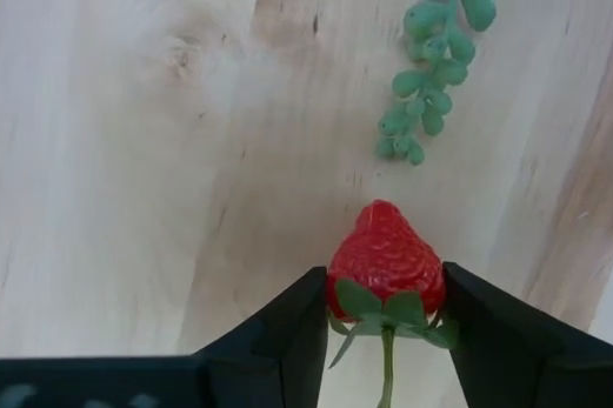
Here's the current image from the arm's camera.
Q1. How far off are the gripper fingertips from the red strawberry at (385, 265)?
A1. Distance is 2.0 centimeters.

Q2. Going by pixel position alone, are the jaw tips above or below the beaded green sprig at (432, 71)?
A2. The jaw tips appear below the beaded green sprig at (432, 71) in the photo.

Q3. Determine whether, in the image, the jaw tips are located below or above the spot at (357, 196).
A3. In the image, the jaw tips are below the spot at (357, 196).

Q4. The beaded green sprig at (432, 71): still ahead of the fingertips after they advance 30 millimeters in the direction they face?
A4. No

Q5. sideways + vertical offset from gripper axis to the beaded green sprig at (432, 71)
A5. The alignment correction needed for the beaded green sprig at (432, 71) in the gripper frame is 1.3 centimeters right and 5.7 centimeters up.

